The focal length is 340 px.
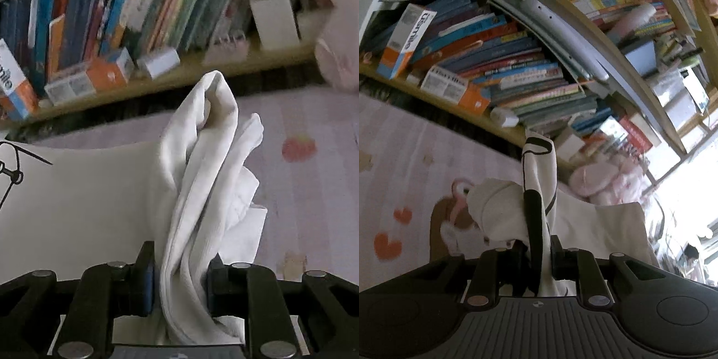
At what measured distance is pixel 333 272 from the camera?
0.240 meters

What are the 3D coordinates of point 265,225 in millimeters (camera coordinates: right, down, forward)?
(75, 41, 295)

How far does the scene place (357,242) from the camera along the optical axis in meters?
0.248

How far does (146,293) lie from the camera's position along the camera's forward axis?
0.096 m

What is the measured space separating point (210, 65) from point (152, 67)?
0.083 metres

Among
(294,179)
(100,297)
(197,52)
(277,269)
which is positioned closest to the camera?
(100,297)

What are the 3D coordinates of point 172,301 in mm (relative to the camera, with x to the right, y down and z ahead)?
(-2, 41, 109)

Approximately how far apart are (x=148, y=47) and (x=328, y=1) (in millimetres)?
276

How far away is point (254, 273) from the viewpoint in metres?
0.092

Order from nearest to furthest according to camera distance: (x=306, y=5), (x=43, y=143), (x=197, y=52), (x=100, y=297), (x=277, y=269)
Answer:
(x=100, y=297) < (x=277, y=269) < (x=306, y=5) < (x=197, y=52) < (x=43, y=143)

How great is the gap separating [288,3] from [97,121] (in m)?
0.350

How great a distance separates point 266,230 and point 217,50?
0.292 m

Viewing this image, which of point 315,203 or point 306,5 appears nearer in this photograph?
point 315,203

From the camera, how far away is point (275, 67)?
45.7cm

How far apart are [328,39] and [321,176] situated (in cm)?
16.9

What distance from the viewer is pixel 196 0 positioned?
1.451ft

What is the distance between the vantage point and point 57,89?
52.8cm

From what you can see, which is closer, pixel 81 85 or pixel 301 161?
pixel 301 161

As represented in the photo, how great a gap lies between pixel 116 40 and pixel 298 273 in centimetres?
43.6

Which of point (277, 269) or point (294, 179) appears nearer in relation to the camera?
point (277, 269)

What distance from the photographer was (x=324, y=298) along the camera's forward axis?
0.242ft

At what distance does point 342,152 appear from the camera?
0.316 m

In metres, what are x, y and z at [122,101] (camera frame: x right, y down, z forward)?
(-0.093, -0.127, 0.548)
